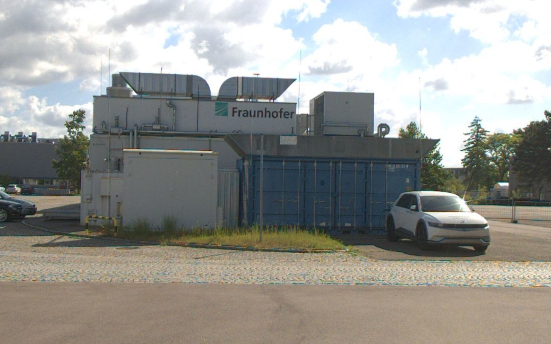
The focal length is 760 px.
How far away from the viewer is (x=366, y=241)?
24.4m

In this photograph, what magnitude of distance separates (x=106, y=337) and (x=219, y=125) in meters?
24.9

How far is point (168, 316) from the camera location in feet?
29.8

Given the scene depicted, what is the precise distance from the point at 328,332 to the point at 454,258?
41.0 feet

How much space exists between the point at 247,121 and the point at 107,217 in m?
9.55

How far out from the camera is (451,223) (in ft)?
69.9

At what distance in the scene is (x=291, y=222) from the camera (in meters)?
26.3

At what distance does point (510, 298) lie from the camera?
11.9m

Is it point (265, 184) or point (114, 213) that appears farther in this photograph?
point (114, 213)

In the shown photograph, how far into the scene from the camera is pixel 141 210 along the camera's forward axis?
24.9 m

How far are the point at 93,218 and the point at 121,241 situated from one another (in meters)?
5.90

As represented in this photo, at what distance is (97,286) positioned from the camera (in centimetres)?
1198

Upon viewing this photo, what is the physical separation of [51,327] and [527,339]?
5.13 meters

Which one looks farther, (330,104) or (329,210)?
(330,104)

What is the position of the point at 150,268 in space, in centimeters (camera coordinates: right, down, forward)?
(-253, 187, 1543)

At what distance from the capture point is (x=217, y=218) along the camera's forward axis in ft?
83.0

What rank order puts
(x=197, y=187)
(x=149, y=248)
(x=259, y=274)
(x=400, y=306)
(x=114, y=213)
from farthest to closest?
(x=114, y=213) → (x=197, y=187) → (x=149, y=248) → (x=259, y=274) → (x=400, y=306)

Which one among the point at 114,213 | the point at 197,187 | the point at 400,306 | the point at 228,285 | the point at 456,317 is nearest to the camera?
the point at 456,317

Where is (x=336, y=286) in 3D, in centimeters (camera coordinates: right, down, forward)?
(101, 181, 1273)

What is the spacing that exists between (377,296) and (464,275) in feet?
13.9

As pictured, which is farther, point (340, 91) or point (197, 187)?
point (340, 91)

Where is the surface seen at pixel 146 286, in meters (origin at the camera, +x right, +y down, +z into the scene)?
(-2.06, 1.74, 12.10)

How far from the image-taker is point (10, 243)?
22.7 metres
